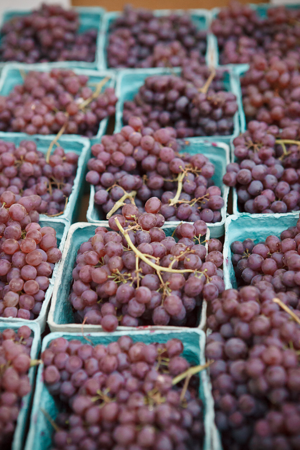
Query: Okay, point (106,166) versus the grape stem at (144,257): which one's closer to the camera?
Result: The grape stem at (144,257).
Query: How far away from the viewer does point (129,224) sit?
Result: 492 mm.
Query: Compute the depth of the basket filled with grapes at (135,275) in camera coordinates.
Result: 461 mm.
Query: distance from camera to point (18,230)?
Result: 500 mm.
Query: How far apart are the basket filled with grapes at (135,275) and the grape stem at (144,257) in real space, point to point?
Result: 17 mm.
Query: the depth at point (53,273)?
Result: 503 mm.
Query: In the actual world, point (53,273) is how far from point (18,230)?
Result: 52 mm.
